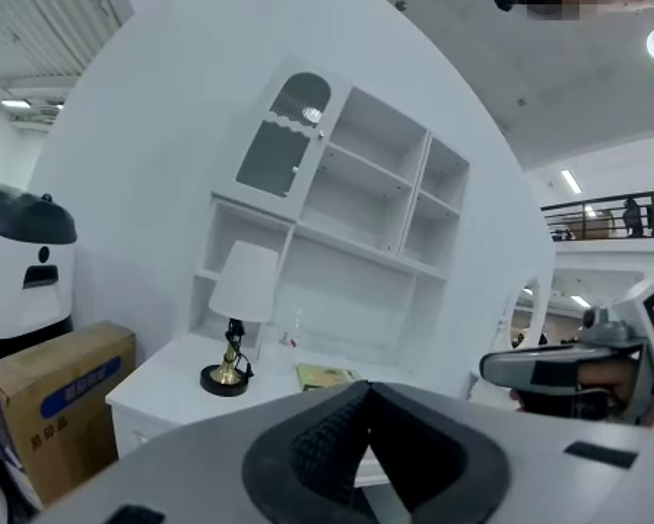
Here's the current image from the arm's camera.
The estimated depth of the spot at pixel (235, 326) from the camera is 22.0 in.
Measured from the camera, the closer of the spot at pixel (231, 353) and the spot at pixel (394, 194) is the spot at pixel (231, 353).
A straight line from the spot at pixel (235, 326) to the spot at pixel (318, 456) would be 22.1 in long.
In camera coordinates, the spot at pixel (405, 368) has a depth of 39.2 in.
